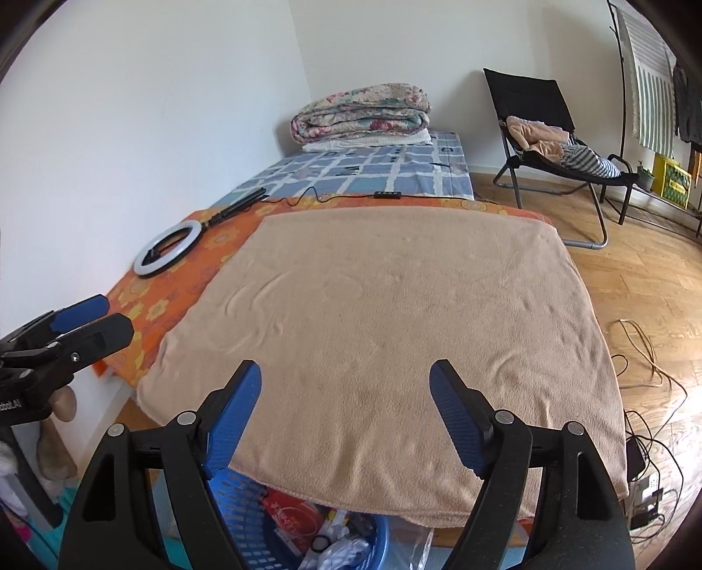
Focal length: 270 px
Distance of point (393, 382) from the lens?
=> Approx. 27.3 centimeters.
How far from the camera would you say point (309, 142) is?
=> Approx. 128.8 centimeters.
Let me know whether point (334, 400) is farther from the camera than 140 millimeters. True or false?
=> True.
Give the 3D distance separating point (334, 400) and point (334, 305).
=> Approx. 14.2 centimeters.
